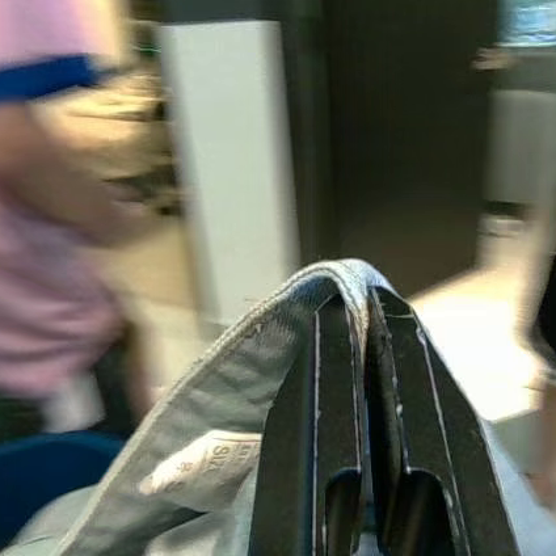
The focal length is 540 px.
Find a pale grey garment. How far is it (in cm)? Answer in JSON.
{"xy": [230, 391], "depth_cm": 10.7}
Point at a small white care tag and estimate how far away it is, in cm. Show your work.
Position in the image: (206, 474)
Opposite edges: (189, 446), (226, 504)
Size in pixels = sqrt((226 - 189)^2 + (504 - 446)^2) = 69 px
True size: about 1.4 cm
Distance from the camera = focal length * true size / size in pixels = 540 * 1.4 / 69 = 11.0 cm
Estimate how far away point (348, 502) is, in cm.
6.6
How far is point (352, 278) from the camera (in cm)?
9.6
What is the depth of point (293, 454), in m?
0.068
